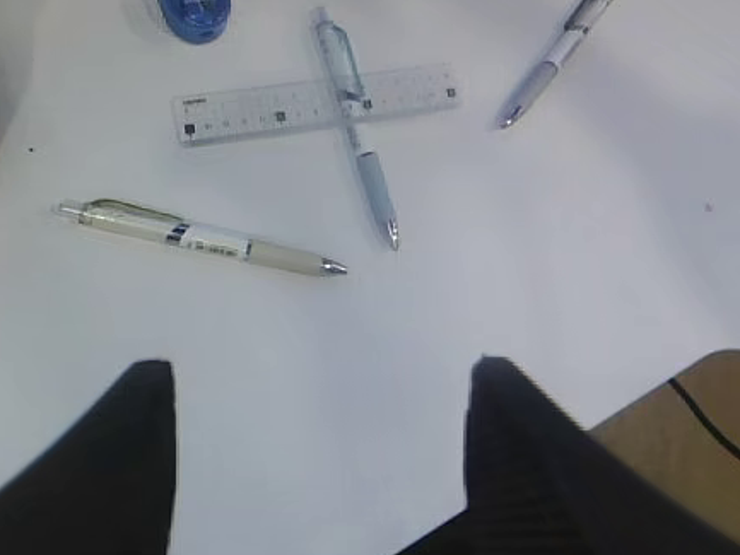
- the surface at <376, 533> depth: 42 centimeters
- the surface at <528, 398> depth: 11 centimeters
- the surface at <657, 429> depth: 49 centimeters
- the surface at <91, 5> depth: 43 centimeters
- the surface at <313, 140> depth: 46 centimeters
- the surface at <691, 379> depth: 50 centimeters
